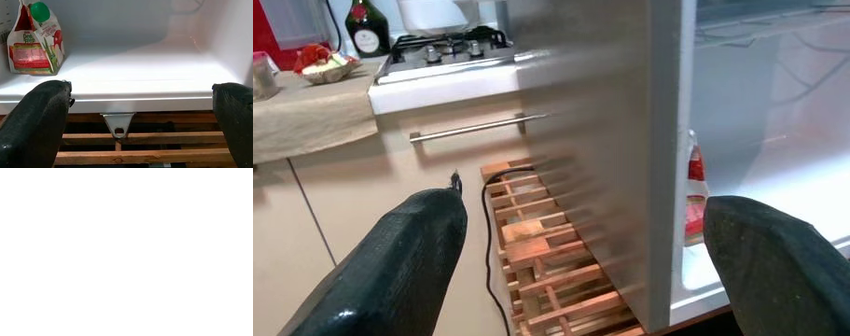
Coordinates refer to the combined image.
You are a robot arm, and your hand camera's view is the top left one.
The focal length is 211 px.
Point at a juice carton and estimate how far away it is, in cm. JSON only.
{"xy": [35, 41], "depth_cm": 30.9}
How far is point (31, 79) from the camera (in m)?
0.311
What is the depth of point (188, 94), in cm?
28.7
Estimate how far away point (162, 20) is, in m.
0.452
